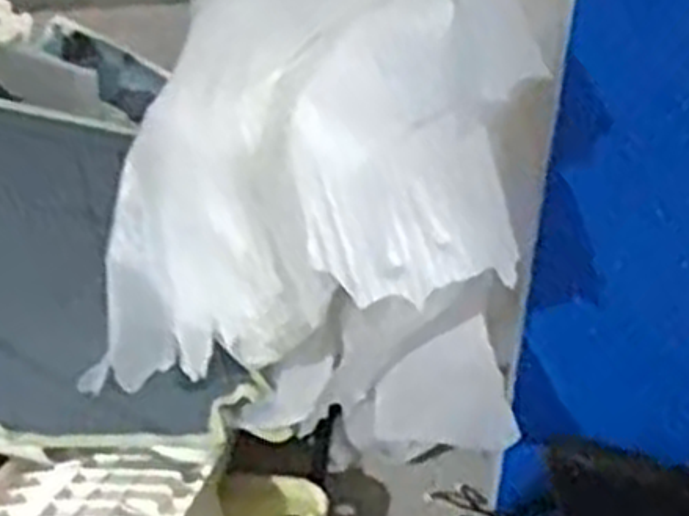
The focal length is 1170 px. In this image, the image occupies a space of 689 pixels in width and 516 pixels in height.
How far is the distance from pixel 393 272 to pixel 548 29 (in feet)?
0.819

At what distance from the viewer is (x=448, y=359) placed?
1.049 meters

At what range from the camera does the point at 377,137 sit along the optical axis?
830mm

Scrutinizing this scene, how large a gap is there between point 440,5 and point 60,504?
0.621 meters

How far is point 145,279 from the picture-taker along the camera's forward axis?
41.58 inches

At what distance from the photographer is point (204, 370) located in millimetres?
1033

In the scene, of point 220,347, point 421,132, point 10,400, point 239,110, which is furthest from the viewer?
point 10,400

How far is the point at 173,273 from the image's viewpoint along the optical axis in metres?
1.028

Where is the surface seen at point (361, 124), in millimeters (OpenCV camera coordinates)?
(12, -96, 836)

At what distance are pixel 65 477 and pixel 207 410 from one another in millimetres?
181

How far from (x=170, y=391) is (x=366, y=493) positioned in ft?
1.257

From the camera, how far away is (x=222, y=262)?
0.980m

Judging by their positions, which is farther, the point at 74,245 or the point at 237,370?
the point at 74,245

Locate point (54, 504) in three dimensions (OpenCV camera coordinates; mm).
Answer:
(-269, 229, 1121)

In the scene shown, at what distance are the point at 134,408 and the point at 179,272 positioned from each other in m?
0.145

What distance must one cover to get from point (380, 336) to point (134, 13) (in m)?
1.434

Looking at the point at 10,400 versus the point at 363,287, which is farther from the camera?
the point at 10,400

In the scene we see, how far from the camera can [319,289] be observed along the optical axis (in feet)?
3.151

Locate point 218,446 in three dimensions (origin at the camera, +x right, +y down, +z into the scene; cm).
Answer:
(-12.2, 18.4, 116.7)

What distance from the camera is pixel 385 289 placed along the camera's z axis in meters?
0.871

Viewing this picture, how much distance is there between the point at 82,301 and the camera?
4.016ft

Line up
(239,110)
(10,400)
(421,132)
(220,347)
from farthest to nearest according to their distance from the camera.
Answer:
(10,400) → (220,347) → (239,110) → (421,132)
